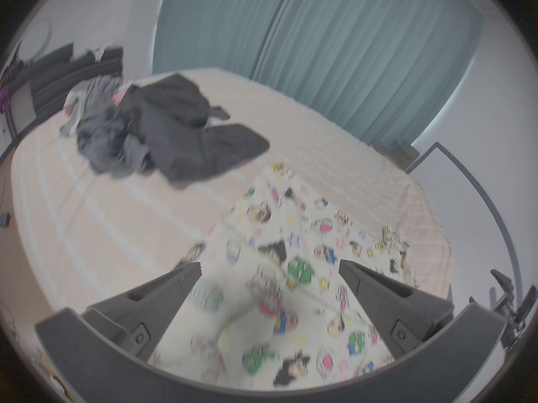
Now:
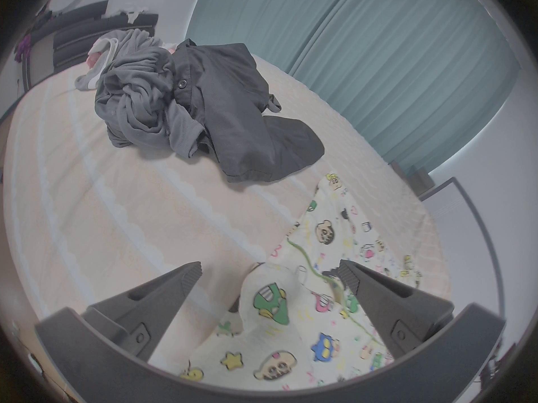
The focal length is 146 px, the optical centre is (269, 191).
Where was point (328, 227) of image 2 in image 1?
[265, 207]
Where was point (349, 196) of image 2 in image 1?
[298, 178]
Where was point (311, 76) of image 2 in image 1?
[275, 74]
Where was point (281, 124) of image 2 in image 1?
[218, 131]
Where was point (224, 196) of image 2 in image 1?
[169, 195]
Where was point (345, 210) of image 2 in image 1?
[289, 191]
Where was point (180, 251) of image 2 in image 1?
[137, 236]
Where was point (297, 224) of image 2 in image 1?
[232, 209]
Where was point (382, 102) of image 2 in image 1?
[348, 85]
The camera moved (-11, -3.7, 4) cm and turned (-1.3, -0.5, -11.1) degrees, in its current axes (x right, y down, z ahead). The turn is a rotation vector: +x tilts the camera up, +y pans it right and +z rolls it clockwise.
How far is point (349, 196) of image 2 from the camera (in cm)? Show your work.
In image 1: (298, 178)
Lens distortion: too large to triangulate
Estimated depth ~ 32.7 cm
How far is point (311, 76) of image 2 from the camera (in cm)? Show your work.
In image 1: (275, 74)
Lens distortion: too large to triangulate
Estimated depth ~ 111.3 cm
